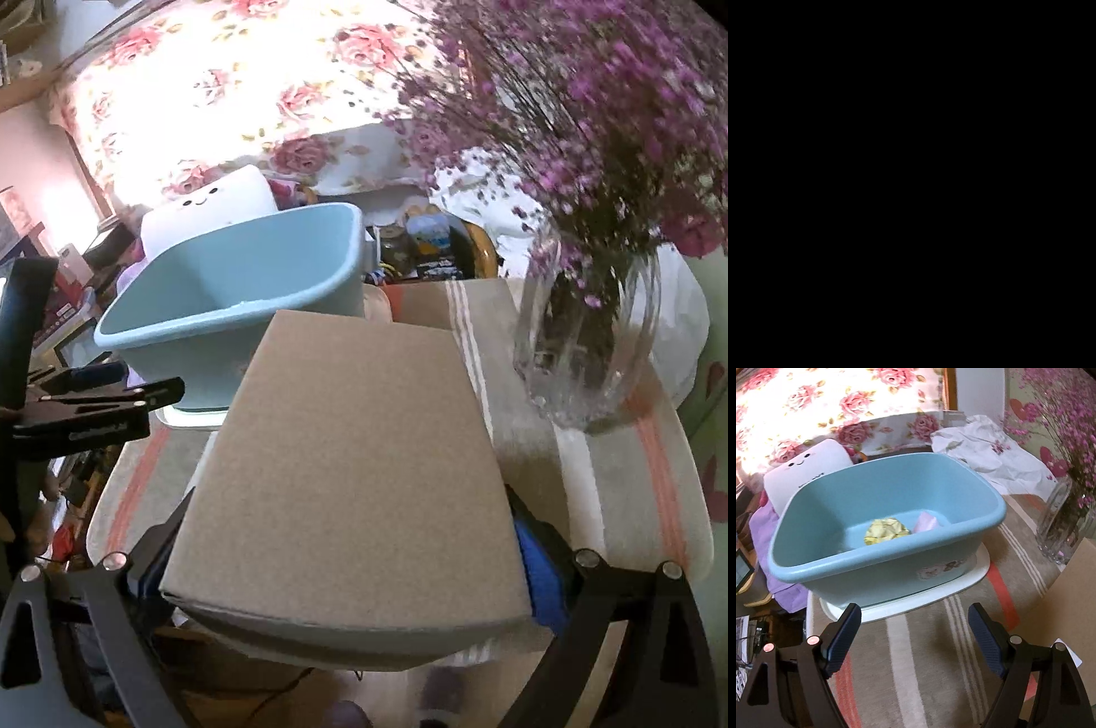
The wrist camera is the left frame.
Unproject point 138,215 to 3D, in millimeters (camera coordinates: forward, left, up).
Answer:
(1024, 856, 595)

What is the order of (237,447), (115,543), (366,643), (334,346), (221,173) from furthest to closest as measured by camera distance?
(221,173), (115,543), (334,346), (237,447), (366,643)

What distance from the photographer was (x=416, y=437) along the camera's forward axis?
100 millimetres

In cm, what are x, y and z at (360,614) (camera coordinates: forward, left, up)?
(5.7, 0.0, -5.1)

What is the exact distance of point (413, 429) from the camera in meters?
0.102

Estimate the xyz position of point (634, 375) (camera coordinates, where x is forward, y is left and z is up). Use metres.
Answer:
(0.236, -0.240, -0.004)

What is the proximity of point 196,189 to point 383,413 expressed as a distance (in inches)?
48.36

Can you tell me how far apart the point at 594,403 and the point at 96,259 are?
1.512 meters

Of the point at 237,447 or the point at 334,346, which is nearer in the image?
the point at 237,447

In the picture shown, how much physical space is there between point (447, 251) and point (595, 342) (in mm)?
874

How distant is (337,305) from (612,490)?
0.314 metres

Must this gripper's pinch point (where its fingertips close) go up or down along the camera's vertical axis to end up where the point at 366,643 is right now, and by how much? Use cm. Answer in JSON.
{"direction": "down", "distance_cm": 2.1}

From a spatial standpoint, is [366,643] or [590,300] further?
[590,300]

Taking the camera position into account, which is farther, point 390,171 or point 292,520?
point 390,171

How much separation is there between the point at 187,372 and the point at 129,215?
1152 mm

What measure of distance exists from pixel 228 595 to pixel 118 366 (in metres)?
0.265

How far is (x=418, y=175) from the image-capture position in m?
0.963

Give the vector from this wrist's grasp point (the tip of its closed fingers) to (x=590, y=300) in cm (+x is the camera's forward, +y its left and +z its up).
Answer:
(6.6, -15.6, 9.1)

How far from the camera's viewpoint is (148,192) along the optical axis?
966 mm

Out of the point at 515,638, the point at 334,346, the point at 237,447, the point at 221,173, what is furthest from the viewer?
the point at 221,173

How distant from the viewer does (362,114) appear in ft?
2.722

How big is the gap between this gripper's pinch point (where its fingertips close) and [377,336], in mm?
59

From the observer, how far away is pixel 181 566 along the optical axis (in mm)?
59

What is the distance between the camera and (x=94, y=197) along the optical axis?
978 mm

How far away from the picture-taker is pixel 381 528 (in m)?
0.075

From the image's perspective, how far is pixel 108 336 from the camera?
30.0 centimetres

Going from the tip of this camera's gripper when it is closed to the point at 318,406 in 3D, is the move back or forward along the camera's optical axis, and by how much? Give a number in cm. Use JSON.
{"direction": "back", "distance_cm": 2.1}
